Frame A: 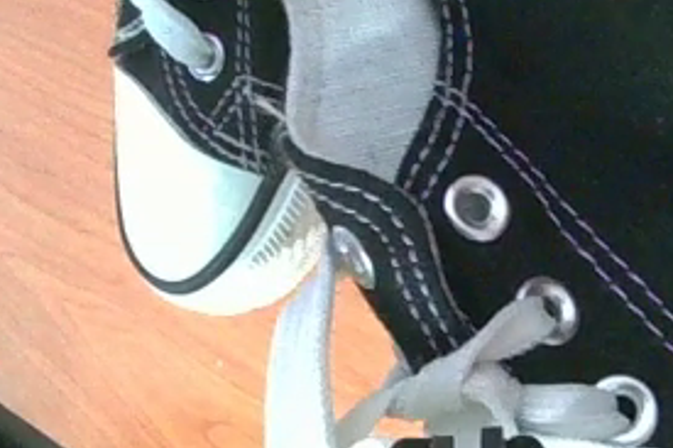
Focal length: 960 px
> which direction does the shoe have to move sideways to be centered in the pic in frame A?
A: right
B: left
B
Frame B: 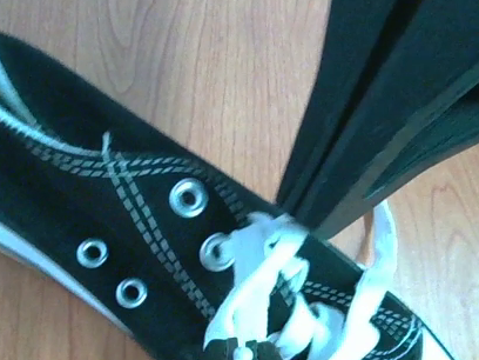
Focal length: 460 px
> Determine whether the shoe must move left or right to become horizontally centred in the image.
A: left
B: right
B
